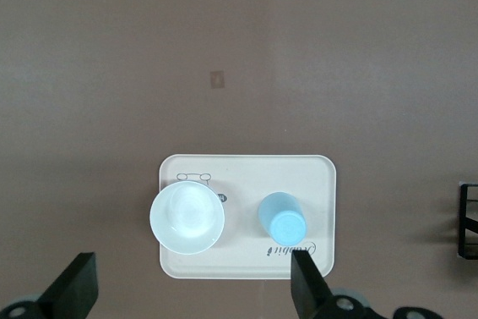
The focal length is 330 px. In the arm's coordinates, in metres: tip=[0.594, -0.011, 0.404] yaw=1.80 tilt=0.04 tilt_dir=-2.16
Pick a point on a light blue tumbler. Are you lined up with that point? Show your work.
Light blue tumbler: at (282, 218)
Where the gripper would land: (216, 154)
Error right in the image ≈ 0.098 m
Error up in the image ≈ -0.089 m
Image right, in the arm's axes = (cos(yaw), sin(yaw)) = (cos(1.80), sin(1.80)) = (-0.227, 0.974)
Image up, in the arm's axes = (-sin(yaw), cos(yaw)) = (-0.974, -0.227)
Move = error right × image right + error up × image up = 0.098 × (-0.227, 0.974) + (-0.089) × (-0.974, -0.227) = (0.064, 0.116) m
New position = tip + move = (0.594, -0.011) + (0.064, 0.116) = (0.658, 0.105) m
Distance to move = √(0.064² + 0.116²) = 0.132 m
Lined up (within 0.02 m)? 0.132 ≥ 0.02, so no
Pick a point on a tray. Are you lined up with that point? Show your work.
Tray: at (244, 252)
Where the gripper would land: (216, 154)
Error right in the image ≈ 0.045 m
Error up in the image ≈ -0.176 m
Image right, in the arm's axes = (cos(yaw), sin(yaw)) = (cos(1.80), sin(1.80)) = (-0.227, 0.974)
Image up, in the arm's axes = (-sin(yaw), cos(yaw)) = (-0.974, -0.227)
Move = error right × image right + error up × image up = 0.045 × (-0.227, 0.974) + (-0.176) × (-0.974, -0.227) = (0.161, 0.084) m
New position = tip + move = (0.594, -0.011) + (0.161, 0.084) = (0.755, 0.073) m
Distance to move = √(0.161² + 0.084²) = 0.182 m
Lined up (within 0.02 m)? 0.182 ≥ 0.02, so no
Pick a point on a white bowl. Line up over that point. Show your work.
White bowl: at (186, 211)
Where the gripper would land: (216, 154)
Error right in the image ≈ -0.054 m
Error up in the image ≈ -0.095 m
Image right, in the arm's axes = (cos(yaw), sin(yaw)) = (cos(1.80), sin(1.80)) = (-0.227, 0.974)
Image up, in the arm's axes = (-sin(yaw), cos(yaw)) = (-0.974, -0.227)
Move = error right × image right + error up × image up = -0.054 × (-0.227, 0.974) + (-0.095) × (-0.974, -0.227) = (0.105, -0.031) m
New position = tip + move = (0.594, -0.011) + (0.105, -0.031) = (0.699, -0.042) m
Distance to move = √(0.105² + (-0.031)²) = 0.109 m
Already lined up (within 0.02 m)? 0.109 ≥ 0.02, so no
